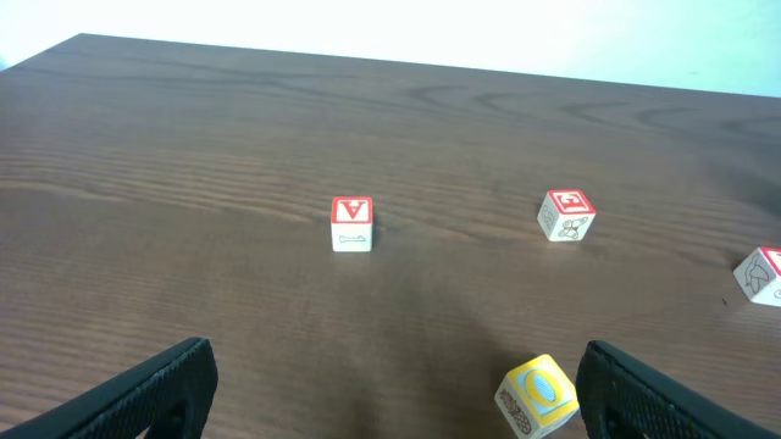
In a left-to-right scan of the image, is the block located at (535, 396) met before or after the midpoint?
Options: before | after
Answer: after
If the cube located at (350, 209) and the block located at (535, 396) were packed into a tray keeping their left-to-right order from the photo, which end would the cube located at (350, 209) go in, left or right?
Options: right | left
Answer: left
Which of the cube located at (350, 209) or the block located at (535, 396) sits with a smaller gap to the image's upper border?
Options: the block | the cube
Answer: the cube
